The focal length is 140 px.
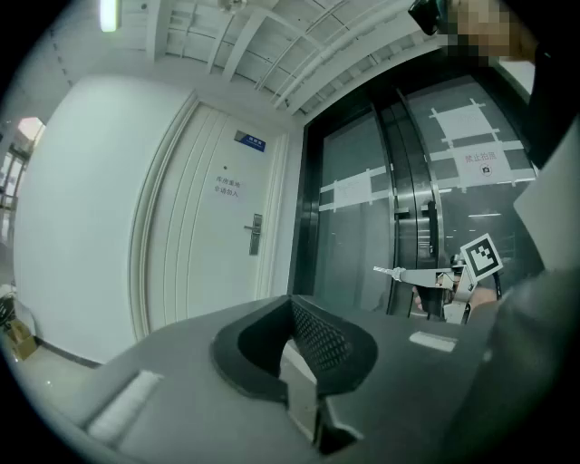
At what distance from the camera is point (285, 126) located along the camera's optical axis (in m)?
1.287

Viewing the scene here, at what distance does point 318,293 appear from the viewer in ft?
3.508

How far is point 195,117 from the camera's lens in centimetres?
79.7

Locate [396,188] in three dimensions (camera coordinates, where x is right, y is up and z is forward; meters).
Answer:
(0.643, 0.254, 0.699)

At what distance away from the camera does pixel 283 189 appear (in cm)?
121.7

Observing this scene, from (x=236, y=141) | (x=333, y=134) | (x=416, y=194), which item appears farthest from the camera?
(x=333, y=134)

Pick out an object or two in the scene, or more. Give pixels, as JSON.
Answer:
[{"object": "key", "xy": [391, 273]}]

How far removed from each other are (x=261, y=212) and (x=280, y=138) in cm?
81.5

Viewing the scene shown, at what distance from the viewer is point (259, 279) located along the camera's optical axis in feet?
3.465

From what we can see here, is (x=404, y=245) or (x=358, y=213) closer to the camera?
(x=404, y=245)

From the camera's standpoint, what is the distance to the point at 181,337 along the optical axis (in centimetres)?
4.4

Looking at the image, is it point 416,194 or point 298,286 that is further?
point 298,286

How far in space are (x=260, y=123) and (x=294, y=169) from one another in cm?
57.0

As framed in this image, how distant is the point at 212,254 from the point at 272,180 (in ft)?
2.556

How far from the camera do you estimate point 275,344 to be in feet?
0.265

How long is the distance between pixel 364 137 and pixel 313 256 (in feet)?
3.658

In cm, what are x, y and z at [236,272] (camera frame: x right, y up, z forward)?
(-42.6, -33.1, 98.0)

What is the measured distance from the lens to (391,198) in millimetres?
664
